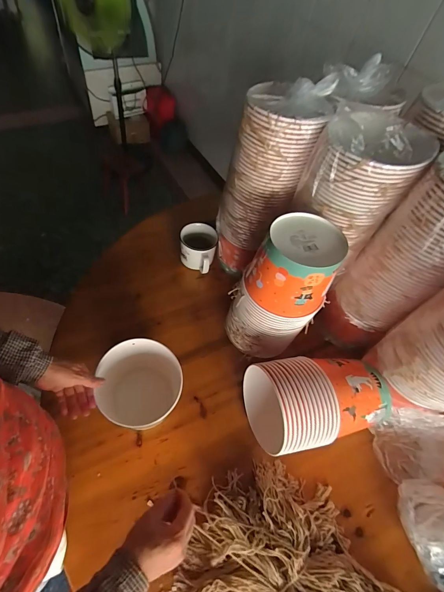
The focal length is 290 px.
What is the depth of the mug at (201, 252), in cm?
84.0
